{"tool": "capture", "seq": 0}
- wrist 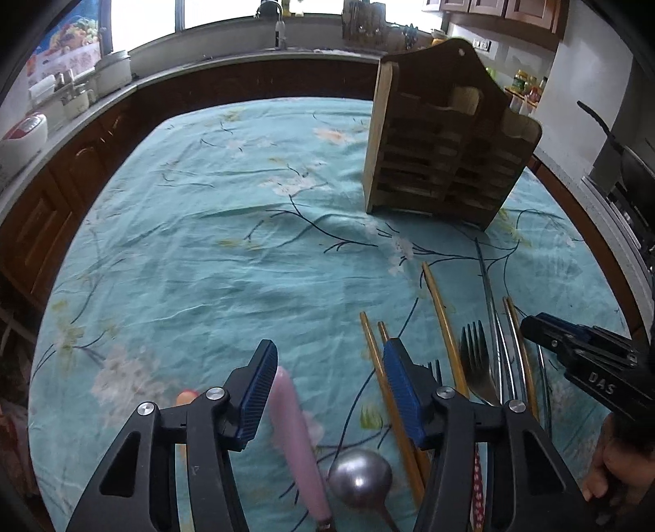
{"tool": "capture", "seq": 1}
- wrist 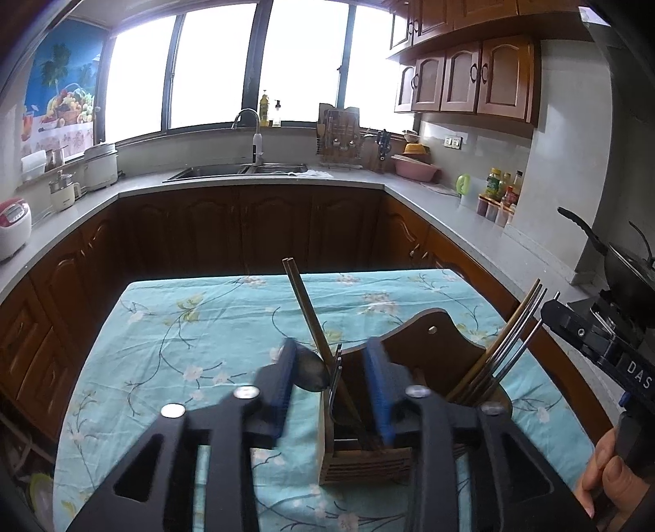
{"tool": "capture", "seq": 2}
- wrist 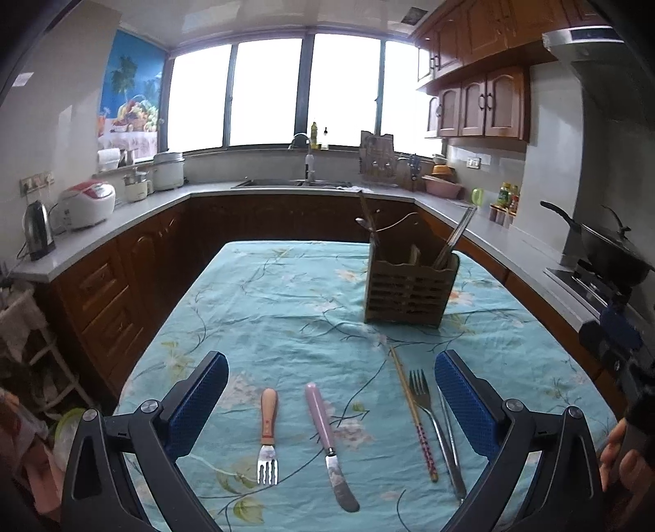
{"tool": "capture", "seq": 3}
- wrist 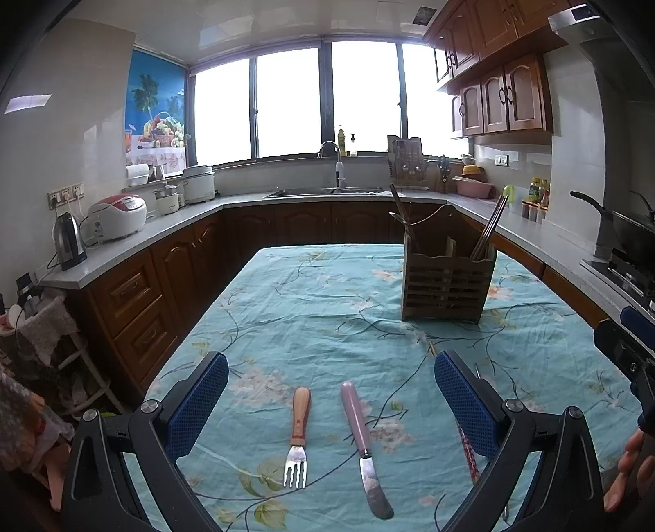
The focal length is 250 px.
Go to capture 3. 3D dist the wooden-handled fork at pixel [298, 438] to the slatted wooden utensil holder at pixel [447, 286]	12 in
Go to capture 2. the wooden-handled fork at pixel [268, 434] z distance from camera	9 in
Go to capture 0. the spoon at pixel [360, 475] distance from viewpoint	4 in
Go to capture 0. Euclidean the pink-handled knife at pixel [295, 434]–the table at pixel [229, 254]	6 in
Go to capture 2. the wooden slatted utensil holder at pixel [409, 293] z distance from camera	16 in
